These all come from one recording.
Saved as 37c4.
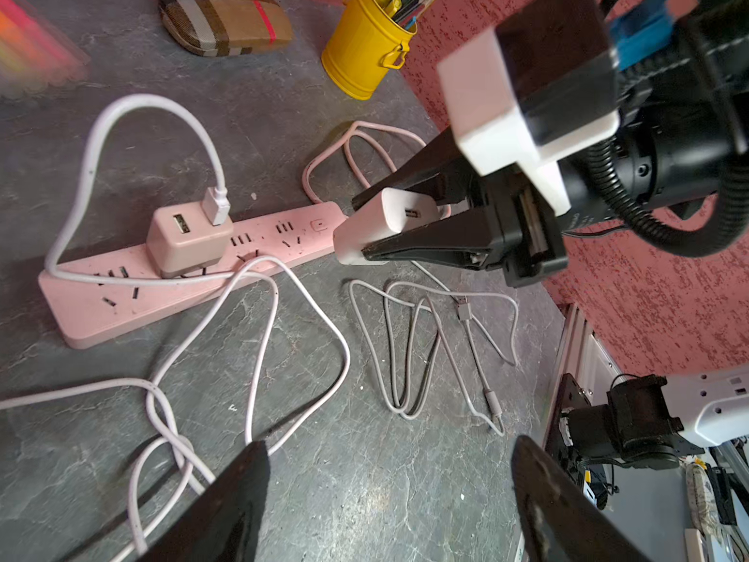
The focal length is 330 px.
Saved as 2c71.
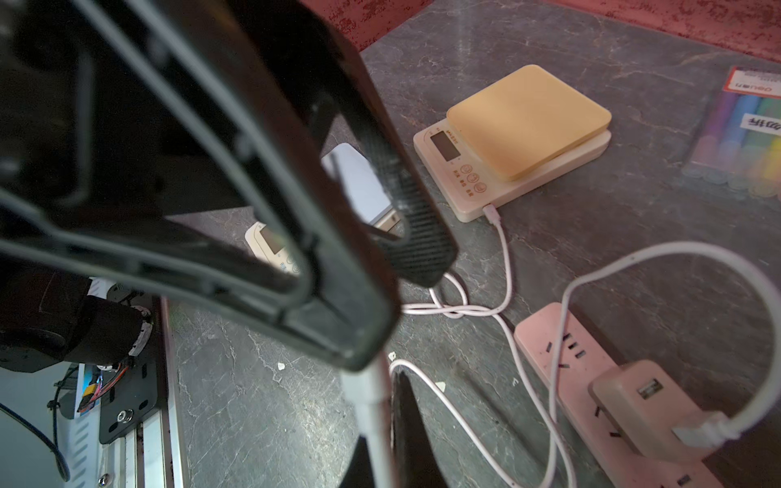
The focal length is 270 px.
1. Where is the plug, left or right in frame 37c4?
left
